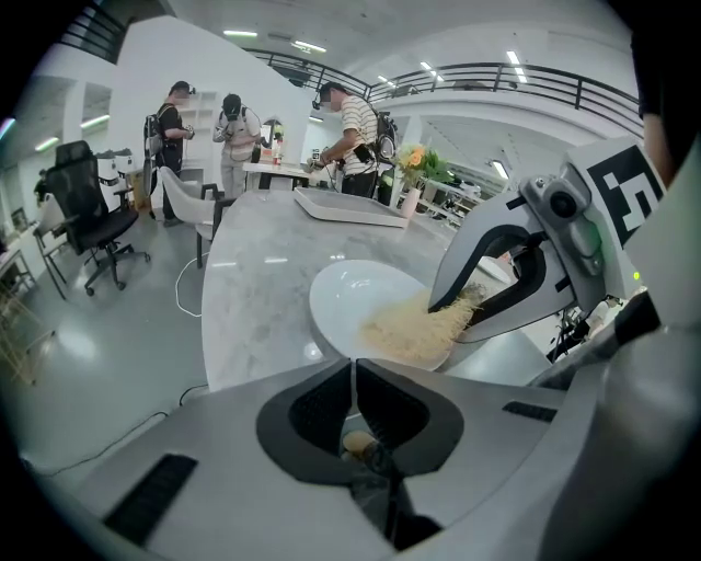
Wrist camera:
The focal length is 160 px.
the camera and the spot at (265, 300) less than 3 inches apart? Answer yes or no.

no

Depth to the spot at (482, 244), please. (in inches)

3.9 inches

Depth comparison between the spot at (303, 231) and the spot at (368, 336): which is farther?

the spot at (303, 231)

